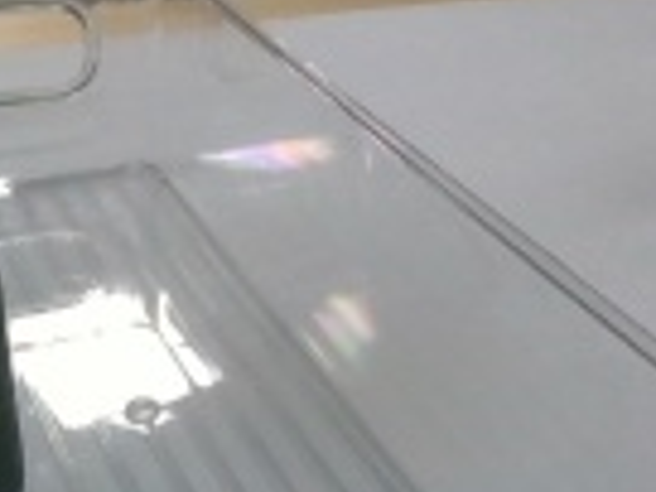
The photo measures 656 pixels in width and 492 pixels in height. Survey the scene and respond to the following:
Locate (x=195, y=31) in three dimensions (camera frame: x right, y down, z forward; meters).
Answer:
(-0.037, -0.061, 0.300)

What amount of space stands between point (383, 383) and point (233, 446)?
0.122 feet

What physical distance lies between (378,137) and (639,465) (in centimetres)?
8.8

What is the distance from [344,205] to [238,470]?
0.06 m

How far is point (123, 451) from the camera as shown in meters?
0.24

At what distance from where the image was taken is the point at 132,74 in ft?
1.09

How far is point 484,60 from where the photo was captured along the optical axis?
474 mm

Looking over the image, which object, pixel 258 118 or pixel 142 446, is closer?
pixel 142 446

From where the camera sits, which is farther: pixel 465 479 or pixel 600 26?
pixel 600 26

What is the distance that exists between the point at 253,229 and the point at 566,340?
0.14 m

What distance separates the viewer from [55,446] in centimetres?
24.1

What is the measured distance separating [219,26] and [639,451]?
0.17 meters

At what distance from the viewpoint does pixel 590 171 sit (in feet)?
1.26

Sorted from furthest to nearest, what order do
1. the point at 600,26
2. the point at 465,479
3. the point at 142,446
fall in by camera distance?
1. the point at 600,26
2. the point at 142,446
3. the point at 465,479

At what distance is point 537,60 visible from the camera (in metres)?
0.48

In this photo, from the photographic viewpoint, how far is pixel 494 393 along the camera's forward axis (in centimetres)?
19.8

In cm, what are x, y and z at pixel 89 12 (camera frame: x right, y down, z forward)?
(-7.1, -7.0, 31.8)

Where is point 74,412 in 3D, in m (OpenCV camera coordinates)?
(-0.059, 0.039, 0.251)

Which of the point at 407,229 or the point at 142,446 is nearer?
the point at 407,229

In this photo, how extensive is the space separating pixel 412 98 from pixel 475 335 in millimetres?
244

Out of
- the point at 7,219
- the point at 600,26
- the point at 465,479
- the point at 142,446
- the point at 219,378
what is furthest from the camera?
the point at 600,26

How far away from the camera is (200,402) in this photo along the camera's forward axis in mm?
255

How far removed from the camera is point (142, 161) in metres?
0.35
